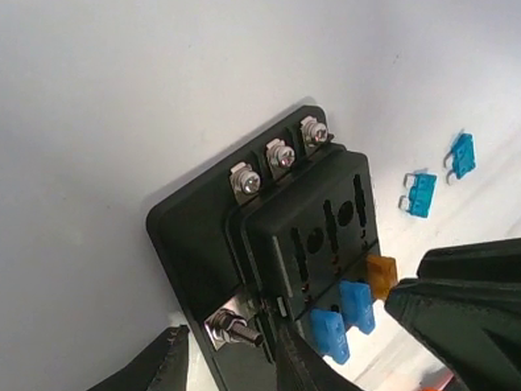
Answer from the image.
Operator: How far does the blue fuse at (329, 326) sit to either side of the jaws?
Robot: 35 mm to the right
